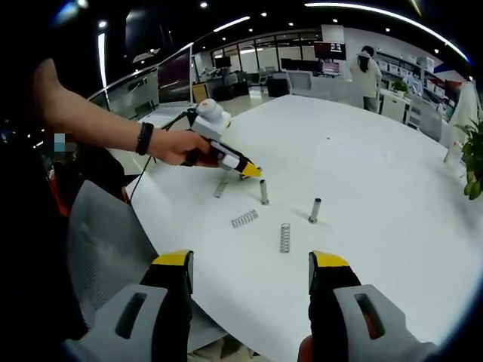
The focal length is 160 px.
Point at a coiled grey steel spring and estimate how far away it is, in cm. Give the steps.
Location: (247, 218)
Edge pixels: (232, 225), (256, 213)
Apparent size = √((256 - 232)² + (225 - 213)²) = 27 px
True size ≈ 5.3 cm
Depth = focal length × true size / apparent size = 160 × 5.3 / 27 = 31.4 cm
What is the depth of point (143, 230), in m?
0.32
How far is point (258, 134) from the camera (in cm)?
57.4
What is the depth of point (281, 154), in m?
0.46
